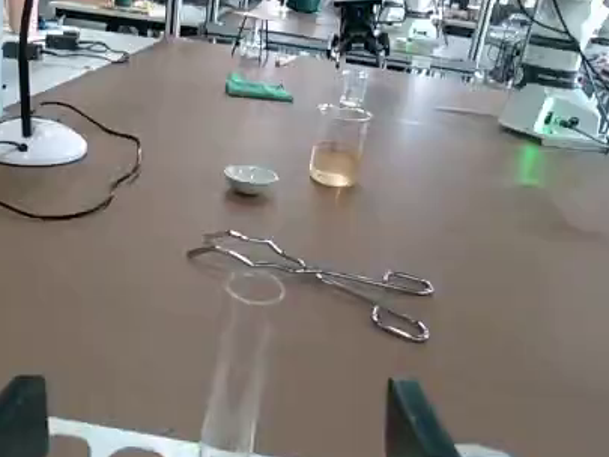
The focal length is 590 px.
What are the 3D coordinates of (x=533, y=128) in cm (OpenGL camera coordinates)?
(48.2, 21.4, -127.1)

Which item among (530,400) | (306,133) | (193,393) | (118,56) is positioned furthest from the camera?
(118,56)

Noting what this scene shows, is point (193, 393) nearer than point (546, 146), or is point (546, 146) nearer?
point (193, 393)

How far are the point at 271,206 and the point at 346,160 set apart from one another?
0.495 ft

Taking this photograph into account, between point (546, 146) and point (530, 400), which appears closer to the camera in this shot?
point (530, 400)

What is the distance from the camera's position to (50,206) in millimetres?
600

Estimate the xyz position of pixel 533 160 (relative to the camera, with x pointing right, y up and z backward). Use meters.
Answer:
(0.417, 0.127, -1.103)

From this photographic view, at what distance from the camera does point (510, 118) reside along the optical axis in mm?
1331

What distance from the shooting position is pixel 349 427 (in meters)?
0.385

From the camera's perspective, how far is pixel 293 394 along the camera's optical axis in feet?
1.323

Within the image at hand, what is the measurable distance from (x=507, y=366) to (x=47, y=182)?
0.518m

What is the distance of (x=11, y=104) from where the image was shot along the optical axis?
0.920 metres

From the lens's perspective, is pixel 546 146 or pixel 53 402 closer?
pixel 53 402

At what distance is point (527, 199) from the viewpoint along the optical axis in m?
0.887

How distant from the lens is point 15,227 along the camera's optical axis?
546 millimetres

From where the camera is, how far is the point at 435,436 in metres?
0.114

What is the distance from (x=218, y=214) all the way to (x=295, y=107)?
606 millimetres

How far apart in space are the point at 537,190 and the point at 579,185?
4.46 inches

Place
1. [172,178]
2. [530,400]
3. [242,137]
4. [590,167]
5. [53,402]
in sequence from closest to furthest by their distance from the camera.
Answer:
[53,402] → [530,400] → [172,178] → [242,137] → [590,167]

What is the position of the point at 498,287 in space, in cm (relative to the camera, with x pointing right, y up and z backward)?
(19.2, -5.9, -60.6)

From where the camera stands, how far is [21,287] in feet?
1.507

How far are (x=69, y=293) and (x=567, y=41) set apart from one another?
1.141 m

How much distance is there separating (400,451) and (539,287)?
53.9cm
